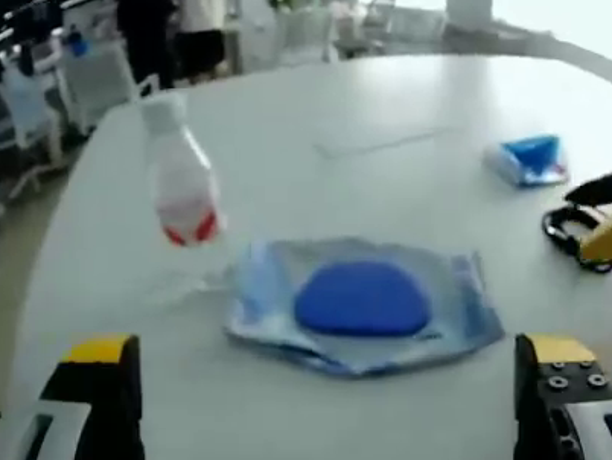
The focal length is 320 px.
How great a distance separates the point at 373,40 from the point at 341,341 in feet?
9.282

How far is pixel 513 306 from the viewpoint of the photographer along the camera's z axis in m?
0.242

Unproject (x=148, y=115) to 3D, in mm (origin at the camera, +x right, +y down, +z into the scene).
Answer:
(-106, -74, 187)

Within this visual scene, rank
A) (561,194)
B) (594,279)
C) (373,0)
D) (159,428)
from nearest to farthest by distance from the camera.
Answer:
1. (159,428)
2. (594,279)
3. (561,194)
4. (373,0)

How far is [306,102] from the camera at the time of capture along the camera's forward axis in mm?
652

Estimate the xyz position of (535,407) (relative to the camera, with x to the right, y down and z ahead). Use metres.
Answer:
(0.061, 0.051, 0.062)

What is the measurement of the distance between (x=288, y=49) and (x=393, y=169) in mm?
1882

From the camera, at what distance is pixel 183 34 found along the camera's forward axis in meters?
2.002

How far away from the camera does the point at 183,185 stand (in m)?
0.216

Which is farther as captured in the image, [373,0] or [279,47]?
[373,0]

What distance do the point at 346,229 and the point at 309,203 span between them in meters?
0.063

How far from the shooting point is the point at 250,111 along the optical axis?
63.2 cm

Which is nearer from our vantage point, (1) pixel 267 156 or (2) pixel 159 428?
(2) pixel 159 428

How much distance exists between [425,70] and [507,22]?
6.613 ft

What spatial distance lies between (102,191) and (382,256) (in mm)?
427

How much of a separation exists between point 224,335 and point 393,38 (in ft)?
9.247

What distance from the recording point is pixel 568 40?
1.439 metres

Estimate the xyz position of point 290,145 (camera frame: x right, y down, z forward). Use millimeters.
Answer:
(-26, -134, 502)

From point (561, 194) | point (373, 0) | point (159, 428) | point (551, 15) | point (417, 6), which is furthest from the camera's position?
point (373, 0)

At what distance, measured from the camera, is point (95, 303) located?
0.275 metres

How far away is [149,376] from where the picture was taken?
0.721 feet

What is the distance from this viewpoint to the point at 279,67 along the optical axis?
198.2 cm
